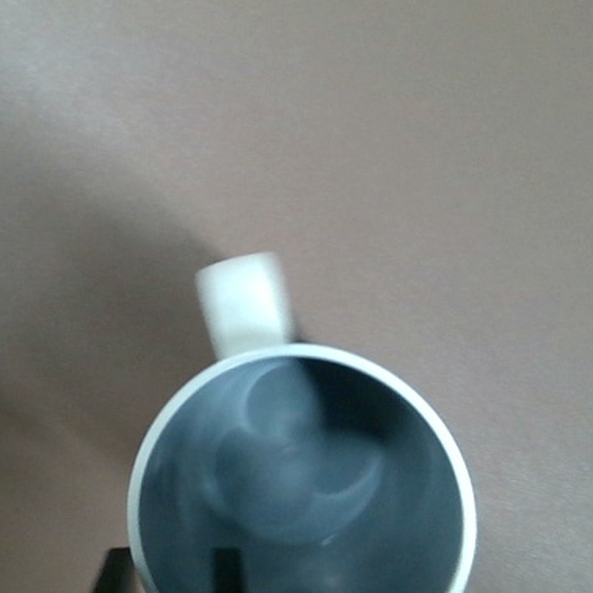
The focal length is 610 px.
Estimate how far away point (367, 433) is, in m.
0.196
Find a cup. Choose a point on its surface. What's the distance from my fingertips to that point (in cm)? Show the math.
Where the fingertips would meet: pixel (174, 579), depth ≈ 16.4 cm
Cup: pixel (295, 454), depth ≈ 20.1 cm
Forward = object depth - fingertip depth = 20.1 - 16.4 = 3.7 cm
Right of the fingertips ≈ 3.8 cm
Down from the fingertips ≈ -2.8 cm
Straight-line distance = √(forward² + right² + down²) = √(3.7² + 3.8² + (-2.8)²) = 6.0 cm
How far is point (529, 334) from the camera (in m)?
0.227
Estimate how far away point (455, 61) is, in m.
0.225
